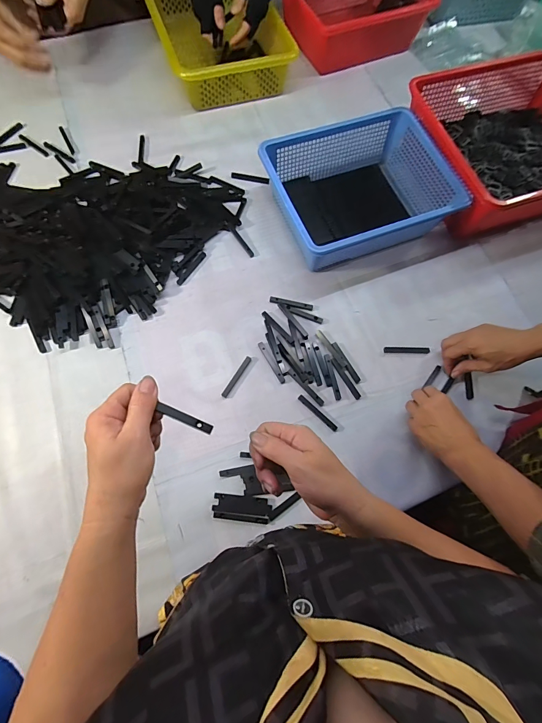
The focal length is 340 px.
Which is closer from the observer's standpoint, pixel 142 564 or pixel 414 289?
pixel 142 564

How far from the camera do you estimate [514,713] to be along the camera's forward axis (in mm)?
158

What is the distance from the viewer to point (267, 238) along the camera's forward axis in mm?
648

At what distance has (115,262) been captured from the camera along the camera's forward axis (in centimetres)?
56.9

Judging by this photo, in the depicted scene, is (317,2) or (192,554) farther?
(317,2)

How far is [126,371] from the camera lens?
551mm

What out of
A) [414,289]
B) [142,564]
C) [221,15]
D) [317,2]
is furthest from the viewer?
[317,2]

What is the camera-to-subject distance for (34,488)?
1.627 feet

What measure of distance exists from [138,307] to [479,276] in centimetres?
61.8

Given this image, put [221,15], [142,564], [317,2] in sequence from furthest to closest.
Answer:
[317,2] > [221,15] > [142,564]

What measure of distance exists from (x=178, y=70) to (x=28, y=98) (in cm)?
37.3

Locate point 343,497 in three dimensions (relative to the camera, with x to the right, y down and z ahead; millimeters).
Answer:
(63, 118, 299)

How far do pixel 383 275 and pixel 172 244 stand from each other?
38.9 centimetres

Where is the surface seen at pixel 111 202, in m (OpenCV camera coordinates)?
(-0.290, -0.289, 0.624)

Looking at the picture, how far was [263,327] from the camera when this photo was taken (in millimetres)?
578

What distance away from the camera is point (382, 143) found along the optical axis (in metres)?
0.674

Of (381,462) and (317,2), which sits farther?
(317,2)

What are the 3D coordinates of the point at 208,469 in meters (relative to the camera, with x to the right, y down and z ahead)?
(-0.090, 0.157, 0.497)

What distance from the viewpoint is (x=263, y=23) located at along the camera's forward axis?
75.5 cm

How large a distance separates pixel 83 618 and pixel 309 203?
64.3cm

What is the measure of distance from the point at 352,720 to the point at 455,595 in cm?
8.8

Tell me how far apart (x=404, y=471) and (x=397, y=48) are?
0.974 meters

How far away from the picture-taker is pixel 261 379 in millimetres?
552
